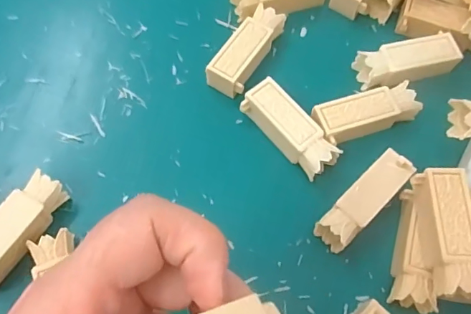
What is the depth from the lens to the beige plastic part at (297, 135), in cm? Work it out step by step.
Edges: (254, 86), (331, 165)
True size parallel to the image plane: about 6.4 cm
Size in pixels = sqrt((331 - 254)^2 + (165 - 86)^2) = 110 px
Focal length: about 470 px
Depth = focal length * true size / size in pixels = 470 * 6.4 / 110 = 27.3 cm
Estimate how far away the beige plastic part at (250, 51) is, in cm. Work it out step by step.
Edges: (271, 8), (217, 91)
True size parallel to the image plane: about 6.2 cm
Size in pixels = sqrt((271 - 217)^2 + (91 - 8)^2) = 99 px
Depth = focal length * true size / size in pixels = 470 * 6.2 / 99 = 29.4 cm
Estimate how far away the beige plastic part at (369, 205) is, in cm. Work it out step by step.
Edges: (405, 157), (323, 242)
True size parallel to the image plane: about 6.4 cm
Size in pixels = sqrt((405 - 323)^2 + (242 - 157)^2) = 118 px
Depth = focal length * true size / size in pixels = 470 * 6.4 / 118 = 25.5 cm
